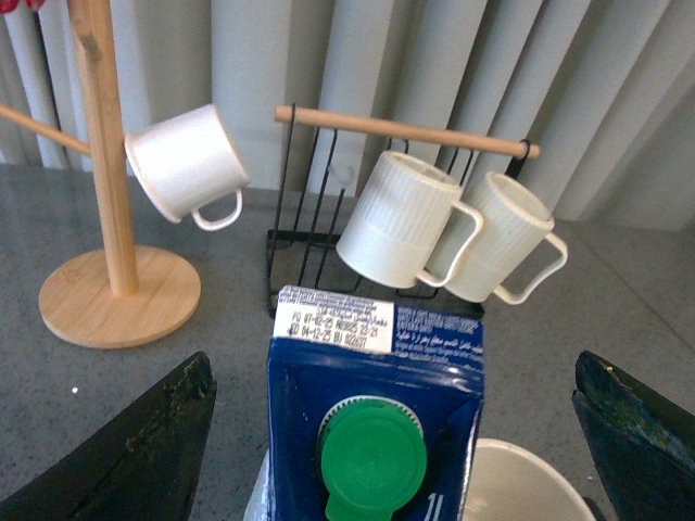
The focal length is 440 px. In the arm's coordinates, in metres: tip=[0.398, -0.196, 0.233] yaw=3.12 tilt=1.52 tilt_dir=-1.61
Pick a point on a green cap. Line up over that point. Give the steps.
Green cap: pixel (371, 457)
Spot straight below the gripper: (355, 431)
Offset right in the image: about 0.006 m
Offset up in the image: about -0.003 m
Image right, in the arm's axes = (cos(yaw), sin(yaw)) = (cos(3.12), sin(3.12)) = (-1.000, 0.022)
Image up, in the arm's axes = (-sin(yaw), cos(yaw)) = (-0.022, -1.000)
Move = offset right * image right + offset up * image up = 0.006 * (-1.000, 0.022) + (-0.003) * (-0.022, -1.000) = (-0.006, 0.003) m
Target = tip + move = (0.398, -0.196) + (-0.006, 0.003) = (0.392, -0.193) m
Distance to move = sqrt((-0.006)^2 + 0.003^2) = 0.007 m
Lined up to begin with (within 0.02 m)? 0.007 < 0.02, so yes
